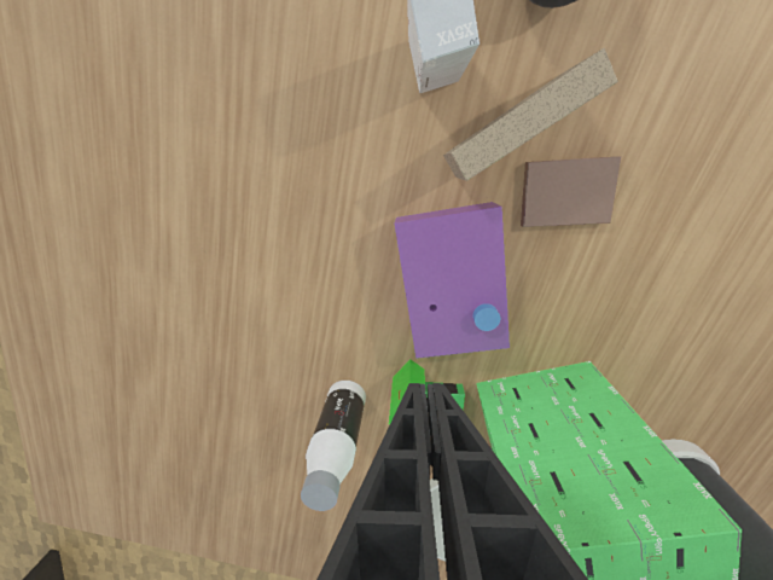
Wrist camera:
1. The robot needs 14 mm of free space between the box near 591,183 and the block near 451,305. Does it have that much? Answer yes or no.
Yes
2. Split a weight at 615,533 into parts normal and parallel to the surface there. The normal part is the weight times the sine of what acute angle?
About 0°
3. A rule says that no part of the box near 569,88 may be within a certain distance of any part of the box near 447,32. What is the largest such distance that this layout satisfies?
About 41 mm
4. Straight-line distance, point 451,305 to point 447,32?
About 199 mm
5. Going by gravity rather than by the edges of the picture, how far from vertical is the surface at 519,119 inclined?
About 90°
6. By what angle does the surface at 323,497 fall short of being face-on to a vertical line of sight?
About 0°
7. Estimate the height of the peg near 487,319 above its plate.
About 10 mm
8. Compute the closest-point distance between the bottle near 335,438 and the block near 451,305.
About 86 mm
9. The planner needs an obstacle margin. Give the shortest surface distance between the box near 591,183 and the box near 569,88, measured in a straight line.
About 22 mm
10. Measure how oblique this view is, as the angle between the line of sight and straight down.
About 21°
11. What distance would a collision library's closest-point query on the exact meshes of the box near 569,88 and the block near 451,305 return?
About 26 mm
